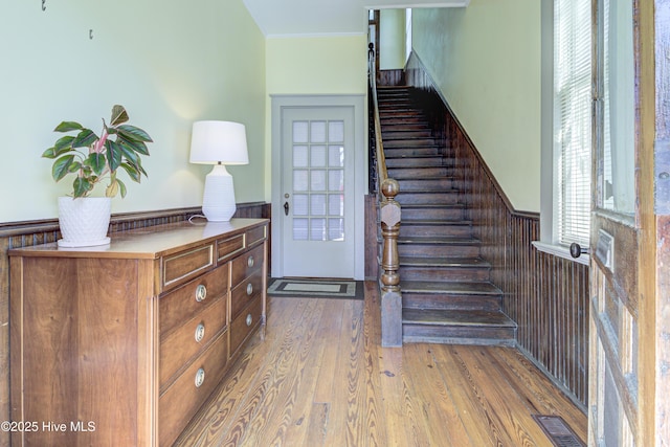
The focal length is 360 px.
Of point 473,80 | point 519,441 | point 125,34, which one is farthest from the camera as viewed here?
point 473,80

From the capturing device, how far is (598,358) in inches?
37.4

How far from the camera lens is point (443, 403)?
1.72m

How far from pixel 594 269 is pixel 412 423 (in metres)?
1.00

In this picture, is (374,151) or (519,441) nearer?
(519,441)

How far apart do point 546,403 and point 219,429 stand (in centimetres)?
150

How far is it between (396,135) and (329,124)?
0.89 meters

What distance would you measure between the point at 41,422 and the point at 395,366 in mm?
1600

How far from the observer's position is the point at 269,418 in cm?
159

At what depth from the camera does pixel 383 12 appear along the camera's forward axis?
7.51m

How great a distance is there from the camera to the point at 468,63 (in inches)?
133

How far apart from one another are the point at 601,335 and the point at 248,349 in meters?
1.92

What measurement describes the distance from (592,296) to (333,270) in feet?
11.3

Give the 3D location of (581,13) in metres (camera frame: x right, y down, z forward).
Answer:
(1.16, -0.99, 1.70)

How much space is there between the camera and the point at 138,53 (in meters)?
1.87

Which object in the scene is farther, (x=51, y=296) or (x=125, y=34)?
(x=125, y=34)

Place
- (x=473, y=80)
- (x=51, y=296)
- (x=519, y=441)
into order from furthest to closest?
1. (x=473, y=80)
2. (x=519, y=441)
3. (x=51, y=296)

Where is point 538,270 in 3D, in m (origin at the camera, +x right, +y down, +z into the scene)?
(1.18, 0.27, 2.10)

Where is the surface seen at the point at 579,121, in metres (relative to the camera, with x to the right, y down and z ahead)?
(1.18, -0.49, 1.75)

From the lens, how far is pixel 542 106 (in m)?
2.02

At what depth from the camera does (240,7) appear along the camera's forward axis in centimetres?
336

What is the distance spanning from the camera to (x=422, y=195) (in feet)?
12.1
